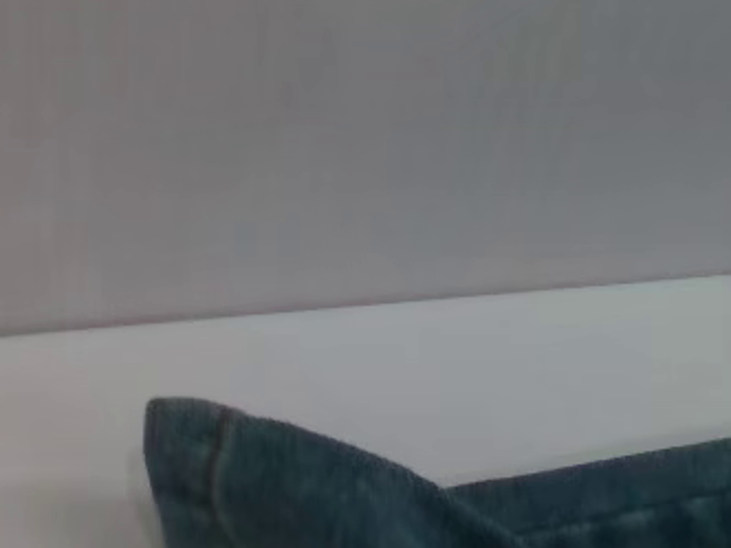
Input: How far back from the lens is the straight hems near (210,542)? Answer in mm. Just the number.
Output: 279
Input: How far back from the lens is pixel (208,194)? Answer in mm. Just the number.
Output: 317
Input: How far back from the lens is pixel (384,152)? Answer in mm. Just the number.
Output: 321
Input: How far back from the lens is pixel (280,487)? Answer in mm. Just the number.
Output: 263
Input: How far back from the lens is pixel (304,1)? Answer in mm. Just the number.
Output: 281
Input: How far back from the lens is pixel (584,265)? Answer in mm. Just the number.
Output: 374
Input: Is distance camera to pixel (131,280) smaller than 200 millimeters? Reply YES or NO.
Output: NO
